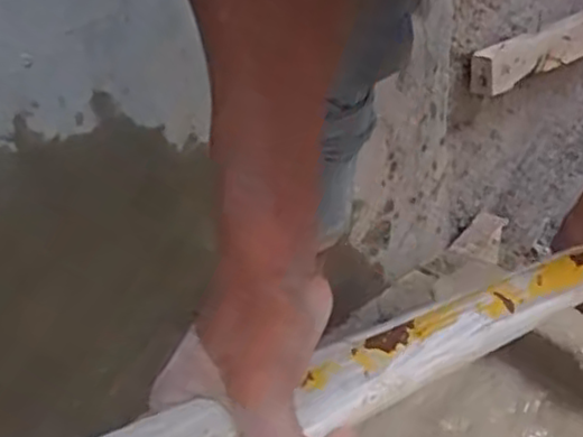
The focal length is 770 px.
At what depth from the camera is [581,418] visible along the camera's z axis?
805 mm

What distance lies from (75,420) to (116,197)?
0.222 m

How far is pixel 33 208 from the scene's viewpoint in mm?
719

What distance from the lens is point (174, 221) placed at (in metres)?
0.815

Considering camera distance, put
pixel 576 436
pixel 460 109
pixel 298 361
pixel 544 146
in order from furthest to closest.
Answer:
pixel 544 146, pixel 460 109, pixel 576 436, pixel 298 361

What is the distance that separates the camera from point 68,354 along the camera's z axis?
30.27 inches

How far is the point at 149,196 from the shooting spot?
787mm

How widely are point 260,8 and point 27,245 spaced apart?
17.01 inches

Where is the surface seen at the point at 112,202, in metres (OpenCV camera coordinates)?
(-0.162, -0.014, 0.764)

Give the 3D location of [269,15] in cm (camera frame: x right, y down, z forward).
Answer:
(-0.8, -9.4, 37.1)

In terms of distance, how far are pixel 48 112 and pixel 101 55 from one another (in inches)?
2.63

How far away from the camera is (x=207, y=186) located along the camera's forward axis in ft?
2.724

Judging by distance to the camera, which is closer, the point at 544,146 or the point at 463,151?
the point at 463,151

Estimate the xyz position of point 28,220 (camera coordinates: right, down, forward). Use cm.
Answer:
(-22.2, 0.3, 71.9)

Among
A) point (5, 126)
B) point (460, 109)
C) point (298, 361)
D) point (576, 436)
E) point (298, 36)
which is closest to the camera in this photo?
point (298, 361)

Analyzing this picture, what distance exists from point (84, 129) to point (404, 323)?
0.417 meters

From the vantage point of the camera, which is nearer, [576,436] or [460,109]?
[576,436]

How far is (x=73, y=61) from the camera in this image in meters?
0.704

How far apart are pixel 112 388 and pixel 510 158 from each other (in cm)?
70.7

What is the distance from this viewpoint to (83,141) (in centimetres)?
73.2

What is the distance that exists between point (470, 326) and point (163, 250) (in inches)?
17.56

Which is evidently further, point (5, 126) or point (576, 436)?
point (576, 436)

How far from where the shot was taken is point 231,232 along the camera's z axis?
0.351 meters
